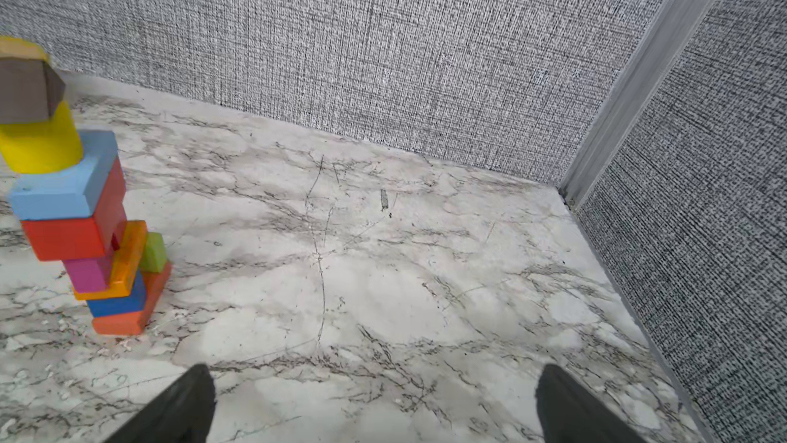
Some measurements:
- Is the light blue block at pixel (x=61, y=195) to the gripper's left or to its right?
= left
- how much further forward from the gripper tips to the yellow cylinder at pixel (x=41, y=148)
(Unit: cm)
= 9.0
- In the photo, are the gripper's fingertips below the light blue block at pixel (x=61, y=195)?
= yes
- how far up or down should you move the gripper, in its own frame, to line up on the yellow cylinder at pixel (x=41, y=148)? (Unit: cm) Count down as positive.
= -3.6
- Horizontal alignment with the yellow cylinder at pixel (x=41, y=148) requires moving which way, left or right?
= left
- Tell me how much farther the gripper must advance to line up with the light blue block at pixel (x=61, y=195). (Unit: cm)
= 8.1
